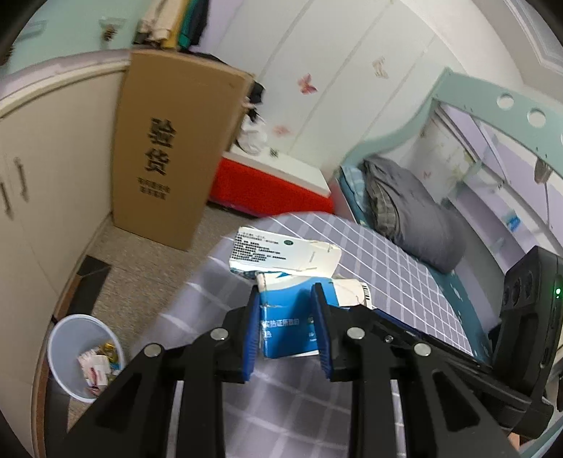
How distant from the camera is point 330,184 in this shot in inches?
62.24

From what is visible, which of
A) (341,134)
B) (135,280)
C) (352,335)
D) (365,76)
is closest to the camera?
(352,335)

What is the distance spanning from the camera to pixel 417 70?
3.360ft

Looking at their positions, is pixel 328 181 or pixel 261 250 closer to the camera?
pixel 261 250

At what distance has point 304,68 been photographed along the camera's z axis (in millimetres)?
1087

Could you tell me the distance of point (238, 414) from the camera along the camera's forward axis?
0.117 meters

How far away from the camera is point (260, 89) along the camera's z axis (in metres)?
1.066

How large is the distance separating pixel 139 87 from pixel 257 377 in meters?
0.837

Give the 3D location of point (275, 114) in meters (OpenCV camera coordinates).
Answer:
(-0.042, -0.727, 1.289)

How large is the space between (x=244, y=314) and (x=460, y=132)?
2.059 meters

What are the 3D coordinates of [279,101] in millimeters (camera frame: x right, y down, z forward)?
(-17, -797, 1232)

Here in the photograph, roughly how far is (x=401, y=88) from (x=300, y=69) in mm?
704

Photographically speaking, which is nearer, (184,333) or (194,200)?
(184,333)

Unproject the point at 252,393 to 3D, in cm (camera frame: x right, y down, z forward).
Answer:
(-2.3, 12.5, 13.4)

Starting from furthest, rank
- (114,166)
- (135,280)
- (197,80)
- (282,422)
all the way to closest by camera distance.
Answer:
(135,280) → (114,166) → (197,80) → (282,422)

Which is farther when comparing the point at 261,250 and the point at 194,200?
the point at 194,200

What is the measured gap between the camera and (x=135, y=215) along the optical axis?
0.867m

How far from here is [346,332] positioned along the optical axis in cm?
7.5

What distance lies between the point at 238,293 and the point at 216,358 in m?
0.136

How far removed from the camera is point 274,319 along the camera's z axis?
125 mm

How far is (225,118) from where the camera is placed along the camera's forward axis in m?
0.650

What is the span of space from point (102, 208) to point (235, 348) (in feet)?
3.483

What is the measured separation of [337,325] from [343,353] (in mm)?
16
